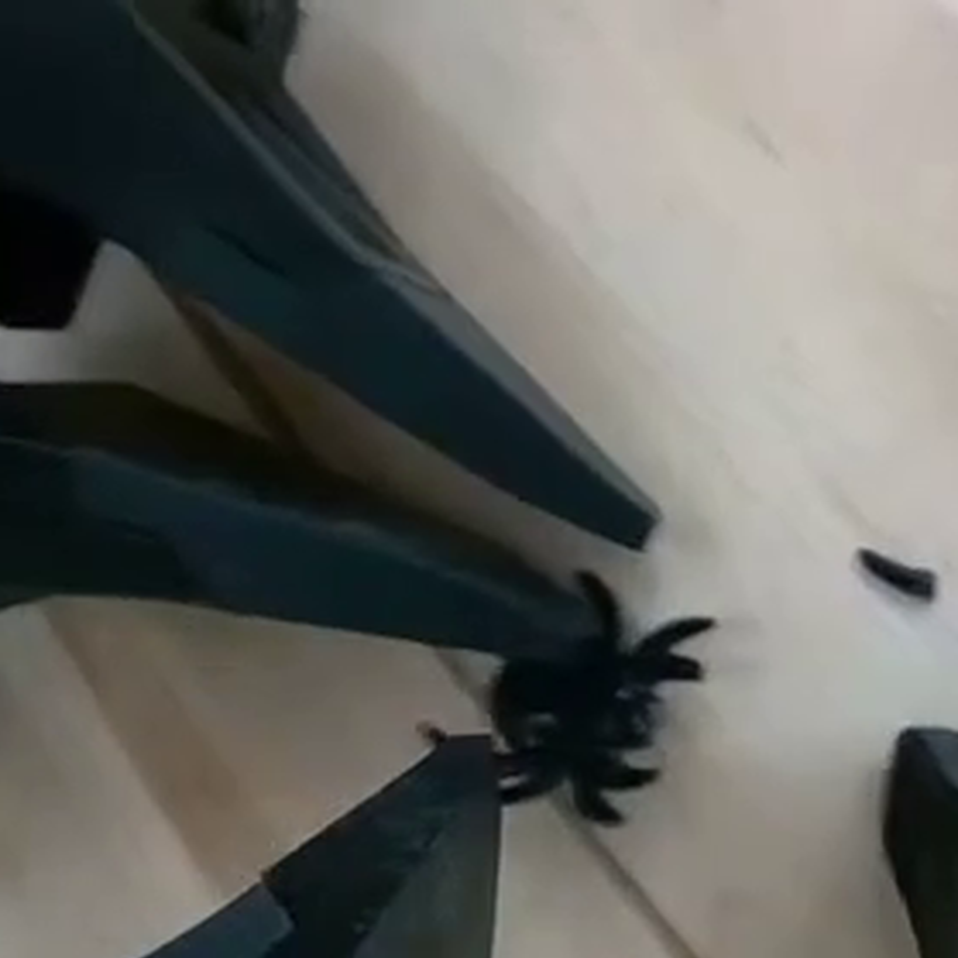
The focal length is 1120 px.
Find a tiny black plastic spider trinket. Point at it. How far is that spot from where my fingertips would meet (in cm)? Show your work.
Where the fingertips would meet: pixel (723, 801), depth ~ 10.9 cm
Tiny black plastic spider trinket: pixel (571, 702), depth ~ 12.0 cm
Ahead = object depth - fingertip depth = 12.0 - 10.9 = 1.1 cm
Right of the fingertips ~ -1.5 cm
Down from the fingertips ~ -0.9 cm
Distance = sqrt(ahead**2 + right**2 + down**2) = sqrt(1.1**2 + (-1.5)**2 + (-0.9)**2) = 2.1 cm
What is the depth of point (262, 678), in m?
0.141
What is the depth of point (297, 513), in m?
0.107
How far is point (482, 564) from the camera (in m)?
0.114
